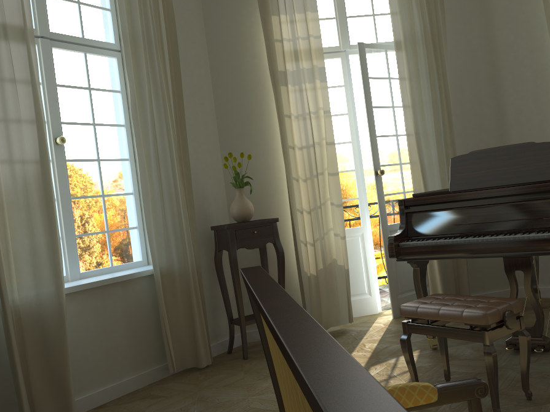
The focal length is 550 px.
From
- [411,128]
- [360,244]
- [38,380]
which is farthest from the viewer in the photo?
[360,244]

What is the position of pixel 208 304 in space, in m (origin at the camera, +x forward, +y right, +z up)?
(4.78, -0.57, -0.85)

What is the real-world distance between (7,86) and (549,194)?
347 cm

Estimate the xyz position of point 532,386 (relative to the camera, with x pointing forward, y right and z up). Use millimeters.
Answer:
(3135, 1493, -1047)

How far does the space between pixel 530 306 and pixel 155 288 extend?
337 centimetres

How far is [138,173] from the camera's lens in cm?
468

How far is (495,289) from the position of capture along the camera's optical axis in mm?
5378

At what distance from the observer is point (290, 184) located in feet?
16.5

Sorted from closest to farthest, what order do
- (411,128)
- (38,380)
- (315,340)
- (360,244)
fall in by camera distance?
(315,340) → (38,380) → (411,128) → (360,244)

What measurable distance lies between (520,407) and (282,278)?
2.29 m

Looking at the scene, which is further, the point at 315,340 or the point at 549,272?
the point at 549,272

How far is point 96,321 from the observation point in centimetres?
392

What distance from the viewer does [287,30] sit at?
496 centimetres

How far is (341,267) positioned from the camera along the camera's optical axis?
504 centimetres

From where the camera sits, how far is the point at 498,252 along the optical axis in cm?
343

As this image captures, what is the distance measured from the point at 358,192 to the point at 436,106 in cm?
113

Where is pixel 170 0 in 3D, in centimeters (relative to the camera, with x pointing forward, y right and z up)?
(452, -86, 170)

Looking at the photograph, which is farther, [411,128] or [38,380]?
[411,128]

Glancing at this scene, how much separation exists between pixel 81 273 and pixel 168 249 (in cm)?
67

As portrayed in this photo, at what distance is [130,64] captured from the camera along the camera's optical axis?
414cm

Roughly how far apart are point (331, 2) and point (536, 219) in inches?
126

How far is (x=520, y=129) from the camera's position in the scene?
5289mm

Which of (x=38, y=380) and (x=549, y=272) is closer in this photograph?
(x=38, y=380)
